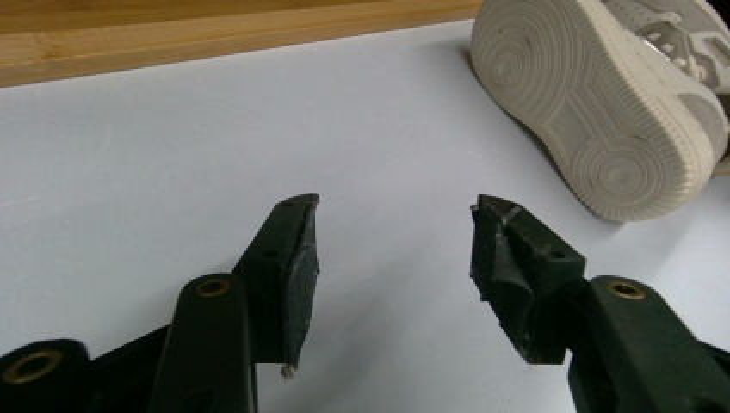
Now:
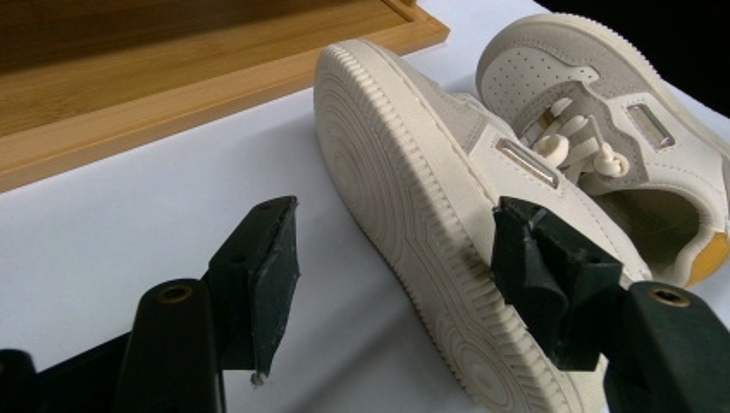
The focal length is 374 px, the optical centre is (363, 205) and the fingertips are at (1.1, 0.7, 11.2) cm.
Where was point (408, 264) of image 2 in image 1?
[559, 116]
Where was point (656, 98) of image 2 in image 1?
[723, 36]
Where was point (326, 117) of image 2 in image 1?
[500, 21]
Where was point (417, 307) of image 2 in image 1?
[555, 158]
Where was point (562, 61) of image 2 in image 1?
[652, 8]
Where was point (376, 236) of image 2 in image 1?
[526, 108]
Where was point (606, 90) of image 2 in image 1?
[689, 28]
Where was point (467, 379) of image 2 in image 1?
[597, 192]
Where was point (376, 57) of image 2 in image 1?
out of view
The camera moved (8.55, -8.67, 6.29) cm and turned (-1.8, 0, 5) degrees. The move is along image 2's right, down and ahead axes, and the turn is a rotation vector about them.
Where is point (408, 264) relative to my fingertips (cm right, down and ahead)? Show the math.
Match in image 1: (559, 116)
Lens distortion: small
With the camera's turn undone = (559, 116) rotated by (1.8, 0, -5) degrees = (552, 87)
Disparity in y = 87 - 264 = -177 px
Pixels from centre = 87 - 205 = -118 px
Depth = (focal length × move down - pixels from centre × move ahead) / disparity = (374 × (-8.67) - (-118) × 6.29) / (-177) = (-3242.58 - (-742.22)) / (-177) = -2500.36 / (-177) = 14.1 cm
Right of the camera = (x - centre x) × depth / focal length = (408 - 363) × 14.1 / 374 = 1.7 cm
Down from the camera = (y - centre y) × depth / focal length = (264 - 205) × 14.1 / 374 = 2.2 cm
From the fingertips = (right, down, depth) - fingertips = (1.7, 2.2, 14.1) - (1.1, 0.7, 11.2) = (0.6, 1.5, 2.9) cm
If I closed now, would that point be between the fingertips? no
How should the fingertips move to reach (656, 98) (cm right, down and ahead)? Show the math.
Match in image 1: (723, 36)
Lens distortion: small
With the camera's turn undone = (723, 36) rotated by (1.8, 0, -5) degrees = (712, -10)
Disparity in y = -10 - 98 = -108 px
Pixels from centre = -10 - 205 = -215 px
Depth = (focal length × move down - pixels from centre × move ahead) / disparity = (374 × (-8.67) - (-215) × 6.29) / (-108) = (-3242.58 - (-1352.35)) / (-108) = -1890.23 / (-108) = 17.5 cm
Right of the camera ≈ 13.9 cm
Down from the camera ≈ -5.1 cm
From the fingertips = (right, down, depth) - fingertips = (13.9, -5.1, 17.5) - (1.1, 0.7, 11.2) = (12.8, -5.8, 6.3) cm
If I closed now, would that point be between the fingertips? no
